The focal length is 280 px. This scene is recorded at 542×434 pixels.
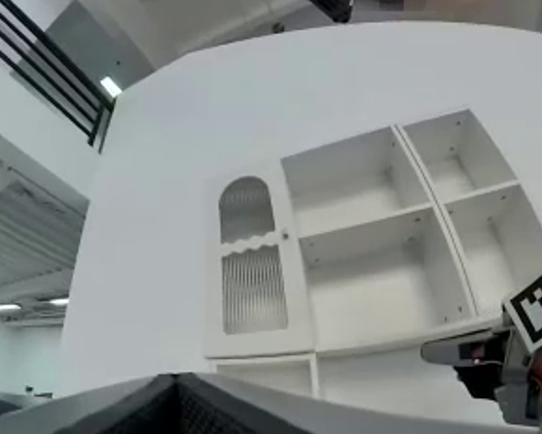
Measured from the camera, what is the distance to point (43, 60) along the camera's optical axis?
66.71 inches

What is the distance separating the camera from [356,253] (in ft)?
3.329

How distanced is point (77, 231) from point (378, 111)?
2.671 meters

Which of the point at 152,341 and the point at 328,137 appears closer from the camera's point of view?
the point at 152,341

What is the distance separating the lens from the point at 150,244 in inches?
52.76

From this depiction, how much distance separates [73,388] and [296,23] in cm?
575.9

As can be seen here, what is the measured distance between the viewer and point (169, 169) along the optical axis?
1.589 metres

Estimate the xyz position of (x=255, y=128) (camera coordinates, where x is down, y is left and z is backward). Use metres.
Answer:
(-0.485, 0.072, -1.551)

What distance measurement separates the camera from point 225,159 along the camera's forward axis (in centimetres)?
148.9

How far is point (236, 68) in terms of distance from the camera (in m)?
1.937

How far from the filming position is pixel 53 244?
245.1cm

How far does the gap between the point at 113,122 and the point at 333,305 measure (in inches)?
89.89

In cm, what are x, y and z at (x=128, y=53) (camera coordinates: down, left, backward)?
(-235.0, 181.3, -330.1)

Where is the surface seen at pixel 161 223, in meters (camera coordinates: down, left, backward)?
(0.030, 0.559, -1.390)

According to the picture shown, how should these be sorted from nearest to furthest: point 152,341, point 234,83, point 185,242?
point 152,341 < point 185,242 < point 234,83

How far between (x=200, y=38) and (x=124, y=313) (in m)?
5.118

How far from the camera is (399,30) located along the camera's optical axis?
1.651 metres

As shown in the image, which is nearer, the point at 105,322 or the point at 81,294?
the point at 105,322

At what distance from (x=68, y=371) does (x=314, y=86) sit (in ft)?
6.724

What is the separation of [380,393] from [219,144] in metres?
1.359

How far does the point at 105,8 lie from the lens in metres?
2.678

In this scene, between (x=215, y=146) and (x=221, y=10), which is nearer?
(x=215, y=146)

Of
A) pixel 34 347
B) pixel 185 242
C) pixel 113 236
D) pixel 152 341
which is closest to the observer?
pixel 152 341
